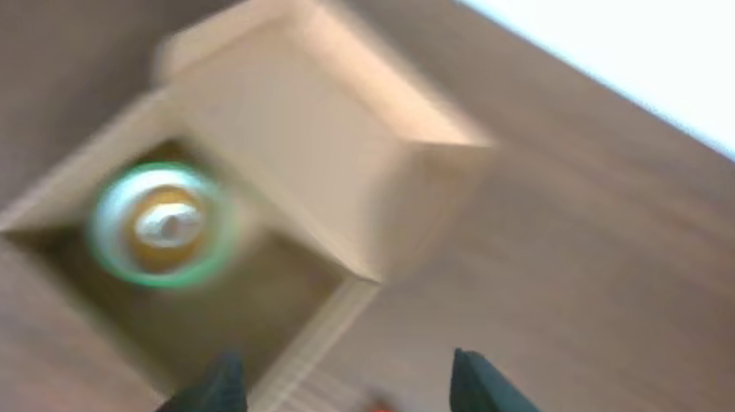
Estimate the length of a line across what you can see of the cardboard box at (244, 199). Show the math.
True size: about 30.4 cm
Endpoints: (111, 338), (389, 50)
Apparent size = sqrt((389 - 111)^2 + (338 - 50)^2) = 400 px
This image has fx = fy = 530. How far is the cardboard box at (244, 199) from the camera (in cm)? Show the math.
Depth = focal length * true size / apparent size = 530 * 30.4 / 400 = 40.3 cm
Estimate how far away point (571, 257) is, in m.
0.484
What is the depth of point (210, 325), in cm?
41.0
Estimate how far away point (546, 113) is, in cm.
51.6
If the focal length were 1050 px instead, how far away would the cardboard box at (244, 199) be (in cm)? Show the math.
Depth = focal length * true size / apparent size = 1050 * 30.4 / 400 = 79.8 cm
